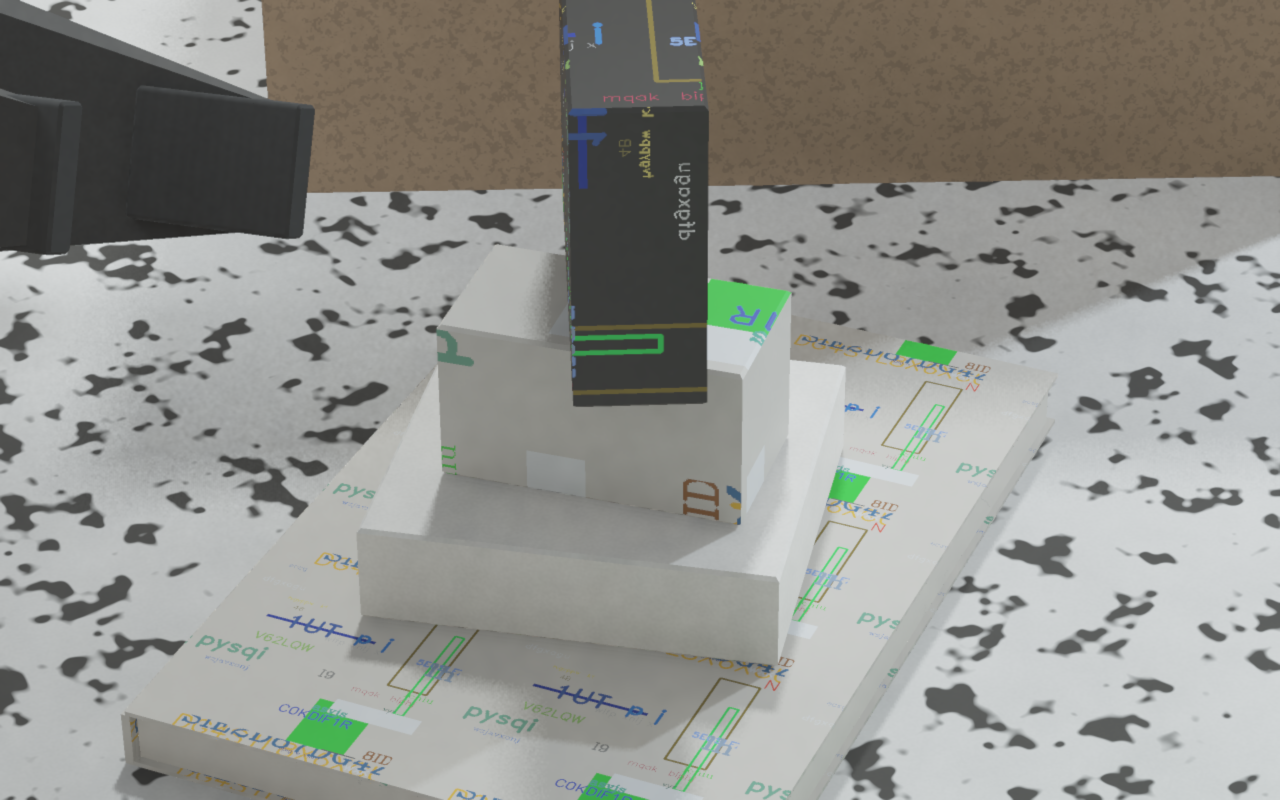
Q1. What's the camera depth reading for the box at (x=608, y=447), in m? Roughly is fine. Leave out the unit.
A1. 0.77

Q2. Distance of the box at (x=608, y=447) relative to the surface at (x=320, y=107), in m? Roughly is fine. Leave out the unit.
A2. 0.21

Q3. Say which is more distant from the camera: the surface at (x=469, y=178) or the surface at (x=611, y=429).
A3. surface at (x=469, y=178)

Q4. Estimate the distance between the camera and the surface at (x=320, y=107). (Unit: m) Roughly is fine. Leave out the unit.
A4. 0.95

Q5. What's the z-distance of the surface at (x=885, y=608) from the camera, in m? Roughly is fine. Leave out the unit.
A5. 0.78

